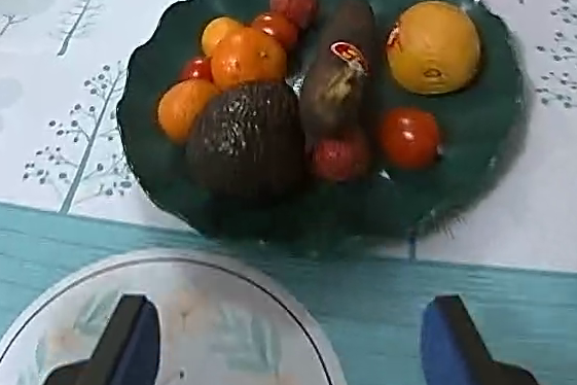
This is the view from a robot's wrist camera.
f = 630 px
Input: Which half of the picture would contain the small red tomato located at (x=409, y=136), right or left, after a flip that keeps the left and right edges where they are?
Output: right
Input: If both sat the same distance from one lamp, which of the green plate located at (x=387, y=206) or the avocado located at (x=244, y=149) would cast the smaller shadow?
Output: the avocado
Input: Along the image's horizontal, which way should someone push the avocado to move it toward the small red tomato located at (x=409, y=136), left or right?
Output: right
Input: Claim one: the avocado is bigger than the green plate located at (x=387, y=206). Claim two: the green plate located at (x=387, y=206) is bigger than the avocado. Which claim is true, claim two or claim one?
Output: claim two
